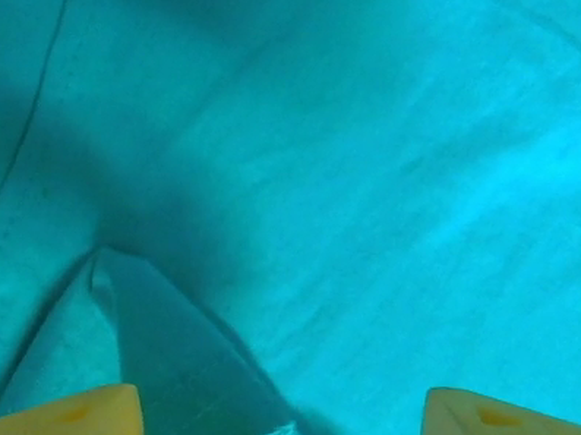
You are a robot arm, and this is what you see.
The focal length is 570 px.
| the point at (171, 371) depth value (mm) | 118 |
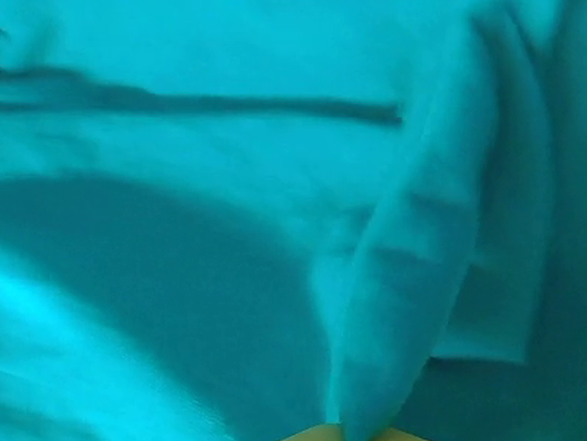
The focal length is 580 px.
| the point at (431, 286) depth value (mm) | 117 |
